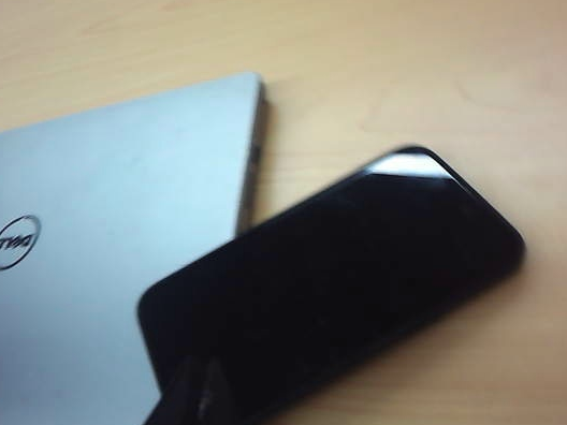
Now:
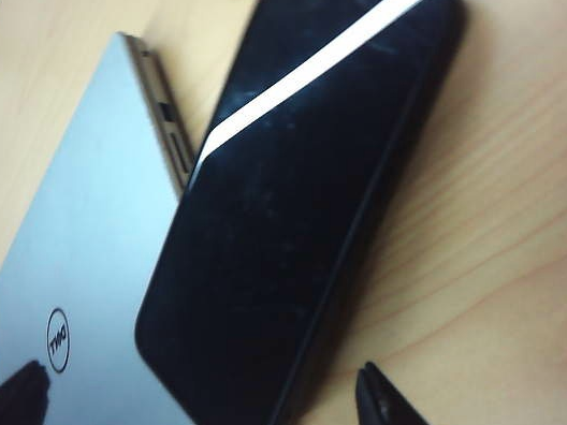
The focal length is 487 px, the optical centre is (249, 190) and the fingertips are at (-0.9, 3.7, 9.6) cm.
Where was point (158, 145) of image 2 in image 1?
[241, 175]
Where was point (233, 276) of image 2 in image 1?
[261, 311]
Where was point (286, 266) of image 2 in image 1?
[311, 333]
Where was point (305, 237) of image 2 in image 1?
[336, 323]
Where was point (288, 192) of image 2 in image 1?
[340, 284]
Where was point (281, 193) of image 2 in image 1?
[332, 280]
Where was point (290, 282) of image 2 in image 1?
[307, 345]
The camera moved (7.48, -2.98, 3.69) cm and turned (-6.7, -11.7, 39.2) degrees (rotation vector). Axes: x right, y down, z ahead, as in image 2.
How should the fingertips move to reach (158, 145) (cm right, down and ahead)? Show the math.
Same point in image 1: (241, 175)
Lens distortion: small
With the camera's turn undone = (241, 175) rotated by (6.7, 11.7, -39.2) degrees = (307, 96)
Shift in x = 307 − 158 = 149 px
Pixels from centre = 307 − 249 = 58 px
Depth = (focal length × move right − pixels from centre × move ahead) ÷ shift = (487 × 7.48 − 58 × 3.69) ÷ 149 = (3642.76 − 214.02) ÷ 149 = 3428.74 ÷ 149 = 23.0 cm
Right of the camera = (x − centre x) × depth ÷ focal length = (158 − 249) × 23.0 ÷ 487 = -4.3 cm
Down from the camera = (y − centre y) × depth ÷ focal length = (145 − 190) × 23.0 ÷ 487 = -2.1 cm
From the fingertips = (right, down, depth) − fingertips = (-4.3, -2.1, 23.0) − (-0.9, 3.7, 9.6) = (-3.4, -5.8, 13.4) cm
Would closing now pinch that exact spot? no
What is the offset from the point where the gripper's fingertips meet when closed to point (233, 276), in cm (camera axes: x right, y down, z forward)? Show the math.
Same point in image 1: (261, 311)
Lens distortion: small
With the camera's turn undone = (261, 311) rotated by (6.7, 11.7, -39.2) degrees = (411, 191)
Shift in x = 411 − 233 = 178 px
Pixels from centre = 411 − 249 = 162 px
Depth = (focal length × move right − pixels from centre × move ahead) ÷ shift = (487 × 7.48 − 162 × 3.69) ÷ 178 = (3642.76 − 597.78) ÷ 178 = 3044.98 ÷ 178 = 17.1 cm
Right of the camera = (x − centre x) × depth ÷ focal length = (233 − 249) × 17.1 ÷ 487 = -0.6 cm
Down from the camera = (y − centre y) × depth ÷ focal length = (276 − 190) × 17.1 ÷ 487 = 3.0 cm
From the fingertips = (right, down, depth) − fingertips = (-0.6, 3.0, 17.1) − (-0.9, 3.7, 9.6) = (0.3, -0.7, 7.5) cm
Would closing now pinch that exact spot? no
